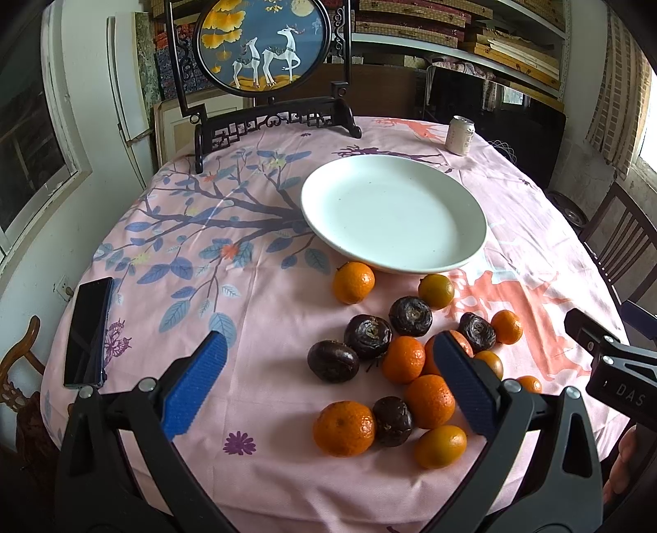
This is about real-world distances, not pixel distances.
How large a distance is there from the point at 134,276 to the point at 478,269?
1.488ft

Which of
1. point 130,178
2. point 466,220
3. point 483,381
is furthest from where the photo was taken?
point 130,178

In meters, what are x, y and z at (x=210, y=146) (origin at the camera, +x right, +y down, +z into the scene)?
(-0.274, -0.265, 0.497)

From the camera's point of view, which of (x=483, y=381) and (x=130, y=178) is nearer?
(x=483, y=381)

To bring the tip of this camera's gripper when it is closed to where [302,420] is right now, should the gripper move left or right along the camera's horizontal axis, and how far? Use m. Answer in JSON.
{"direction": "left", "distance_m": 0.021}

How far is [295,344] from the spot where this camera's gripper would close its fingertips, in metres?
0.103

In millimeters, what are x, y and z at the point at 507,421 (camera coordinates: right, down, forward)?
(51, 46, 47)

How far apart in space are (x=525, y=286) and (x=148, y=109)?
1.807m

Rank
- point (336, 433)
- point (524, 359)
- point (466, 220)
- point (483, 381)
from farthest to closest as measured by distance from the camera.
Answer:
point (466, 220), point (524, 359), point (336, 433), point (483, 381)

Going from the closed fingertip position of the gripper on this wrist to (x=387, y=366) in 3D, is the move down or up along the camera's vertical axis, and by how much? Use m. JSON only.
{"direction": "down", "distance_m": 0.048}

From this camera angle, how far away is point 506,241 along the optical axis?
309 millimetres

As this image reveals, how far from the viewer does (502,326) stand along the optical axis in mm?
198

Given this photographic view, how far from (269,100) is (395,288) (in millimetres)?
493

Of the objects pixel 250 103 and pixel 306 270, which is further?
pixel 250 103

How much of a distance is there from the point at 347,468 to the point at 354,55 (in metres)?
1.574

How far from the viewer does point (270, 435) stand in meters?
0.161

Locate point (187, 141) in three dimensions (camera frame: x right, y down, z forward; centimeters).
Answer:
(-79.3, -67.0, 114.7)

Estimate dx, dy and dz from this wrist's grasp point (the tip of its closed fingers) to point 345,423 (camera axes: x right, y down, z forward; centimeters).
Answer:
(1.2, 7.5, 1.2)

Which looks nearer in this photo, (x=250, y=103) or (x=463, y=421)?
(x=463, y=421)

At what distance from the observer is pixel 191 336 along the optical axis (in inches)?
8.58

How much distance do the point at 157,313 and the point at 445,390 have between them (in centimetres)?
29.3

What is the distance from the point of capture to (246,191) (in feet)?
1.286

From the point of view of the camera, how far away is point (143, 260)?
0.953 ft

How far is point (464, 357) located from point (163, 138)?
64.33 inches

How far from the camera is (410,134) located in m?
0.586

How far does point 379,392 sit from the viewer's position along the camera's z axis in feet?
0.617

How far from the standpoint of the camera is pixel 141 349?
0.201 metres
